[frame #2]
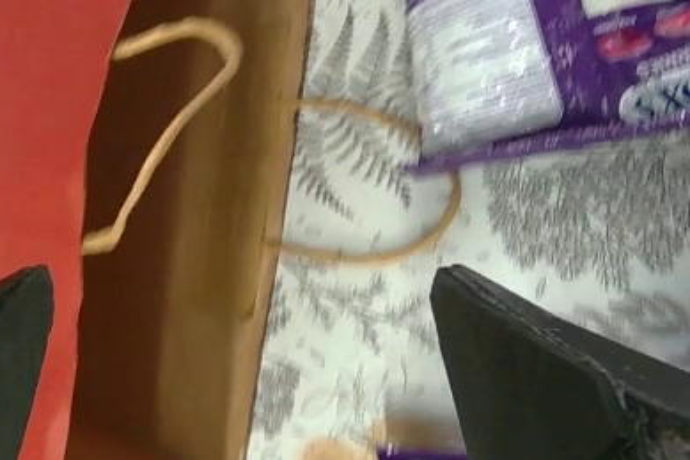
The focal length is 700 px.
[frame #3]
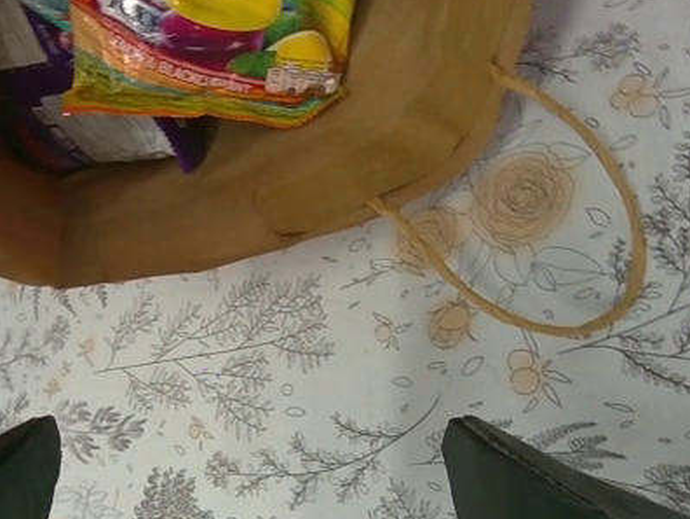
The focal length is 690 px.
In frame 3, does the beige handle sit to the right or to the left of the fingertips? right
